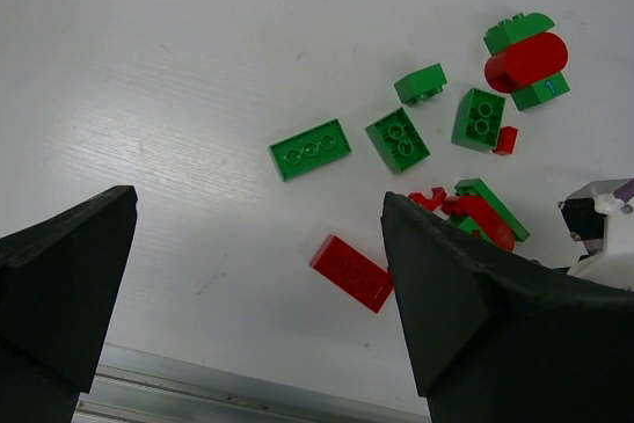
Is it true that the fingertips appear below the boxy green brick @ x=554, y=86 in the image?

yes

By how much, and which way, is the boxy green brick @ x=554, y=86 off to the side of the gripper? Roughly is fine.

right: 25 cm

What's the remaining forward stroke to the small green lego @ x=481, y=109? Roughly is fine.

roughly 20 cm

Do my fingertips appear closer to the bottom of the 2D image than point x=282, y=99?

yes

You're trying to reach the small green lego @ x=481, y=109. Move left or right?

right

